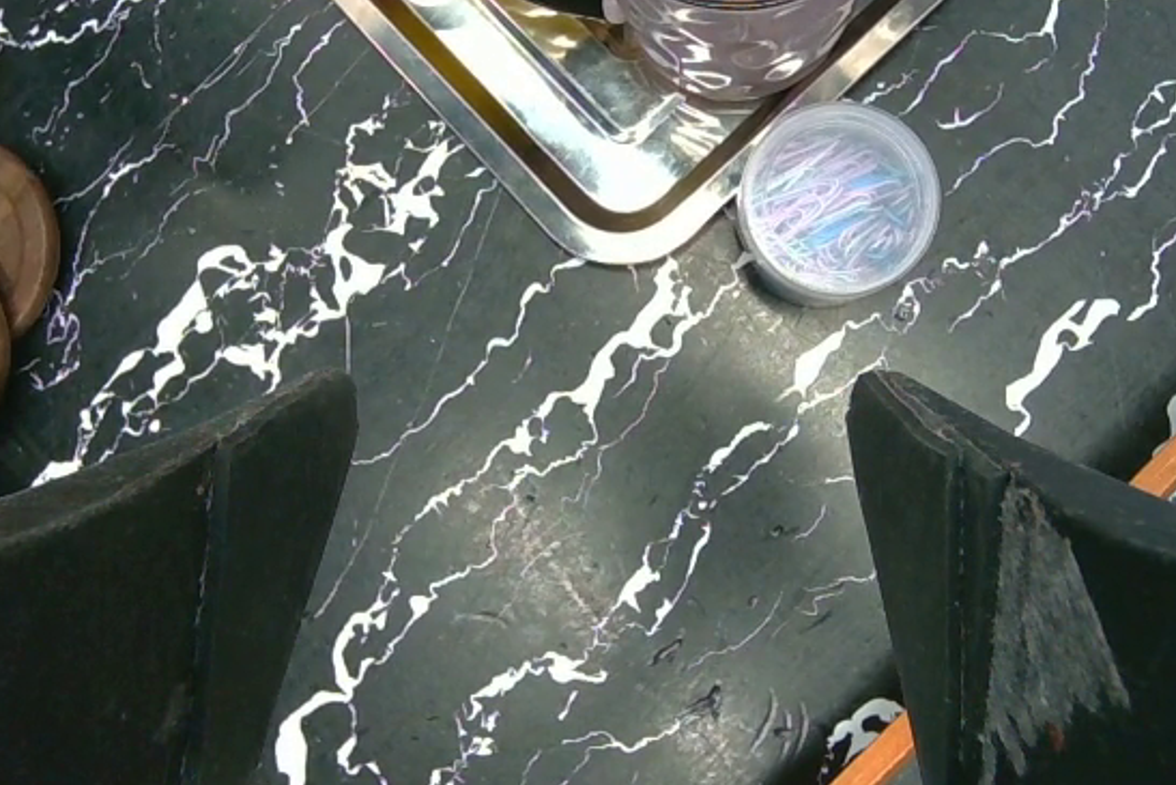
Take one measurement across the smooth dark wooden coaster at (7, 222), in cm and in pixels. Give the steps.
Physical size ≈ 6.5 cm
Edges: (8, 153), (8, 319)
Size in the image = 319 - 153 = 166 px
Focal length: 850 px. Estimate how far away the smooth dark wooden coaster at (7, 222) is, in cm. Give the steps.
Depth = focal length · physical size / size in the image = 850 · 6.5 / 166 = 33.3 cm
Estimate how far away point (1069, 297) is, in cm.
29.5
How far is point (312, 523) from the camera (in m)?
0.128
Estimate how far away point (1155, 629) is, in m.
0.065
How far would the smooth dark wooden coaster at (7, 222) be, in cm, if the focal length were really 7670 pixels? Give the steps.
Depth = focal length · physical size / size in the image = 7670 · 6.5 / 166 = 300.3 cm
